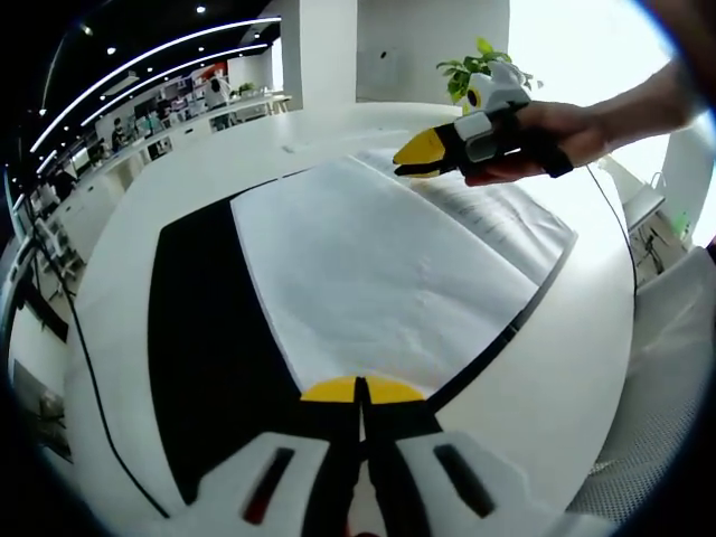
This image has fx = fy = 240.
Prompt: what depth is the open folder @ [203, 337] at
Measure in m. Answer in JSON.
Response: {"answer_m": 0.136}

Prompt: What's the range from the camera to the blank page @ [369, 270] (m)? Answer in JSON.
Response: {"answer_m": 0.177}

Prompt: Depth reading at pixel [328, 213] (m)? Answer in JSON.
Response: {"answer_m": 0.231}

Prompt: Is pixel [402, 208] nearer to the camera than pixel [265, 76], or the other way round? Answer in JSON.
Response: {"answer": "pixel [402, 208]"}

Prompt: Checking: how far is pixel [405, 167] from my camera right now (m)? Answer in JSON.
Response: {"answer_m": 0.217}

